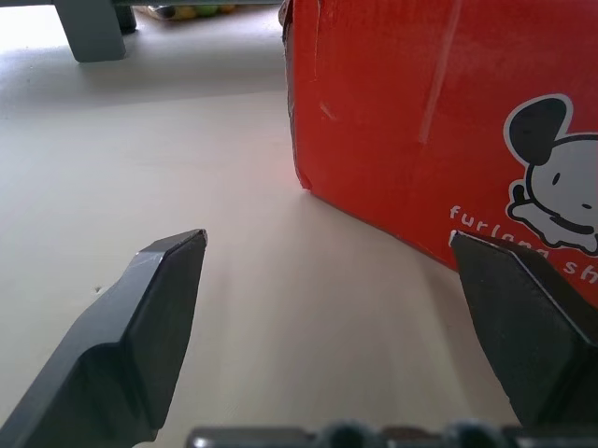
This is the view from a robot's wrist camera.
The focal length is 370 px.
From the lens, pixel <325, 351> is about 0.106 m away.
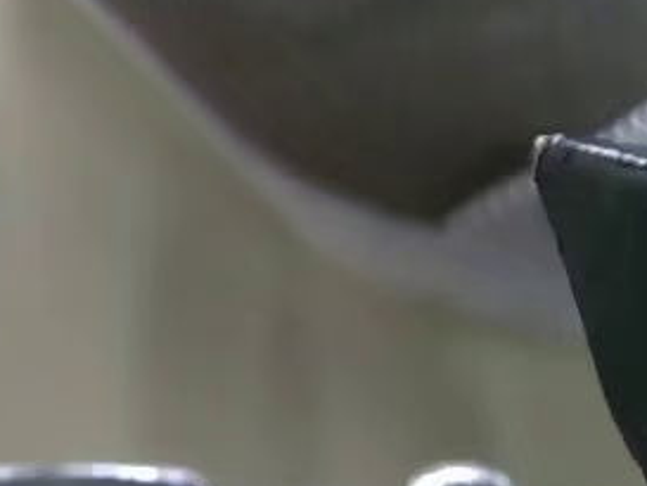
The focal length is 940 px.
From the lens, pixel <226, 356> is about 0.127 m away.
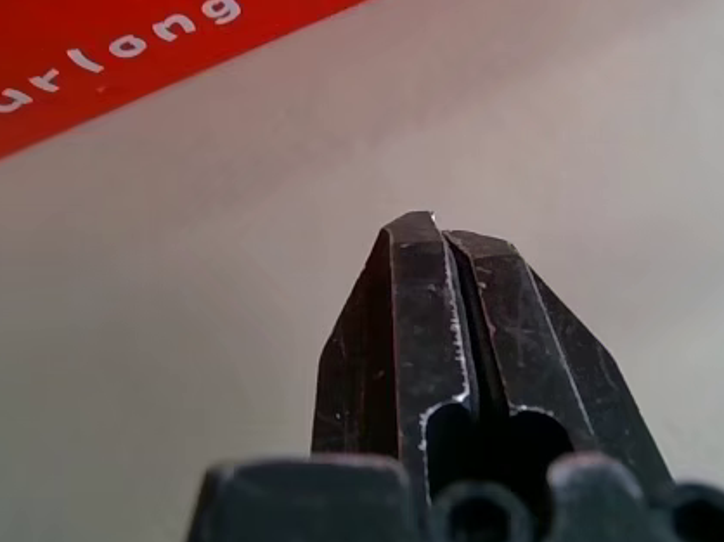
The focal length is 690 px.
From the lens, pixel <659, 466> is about 0.060 m away.
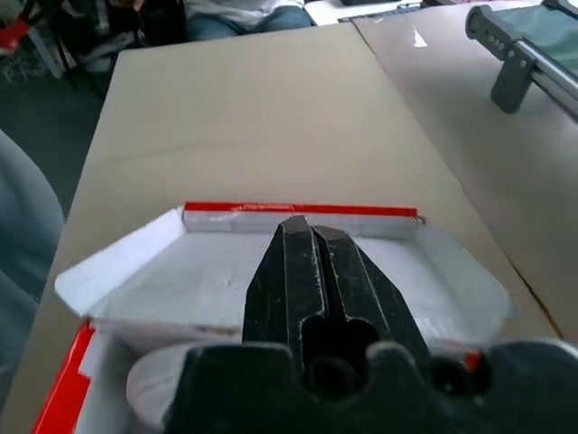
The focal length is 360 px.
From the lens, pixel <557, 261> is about 0.269 m away.
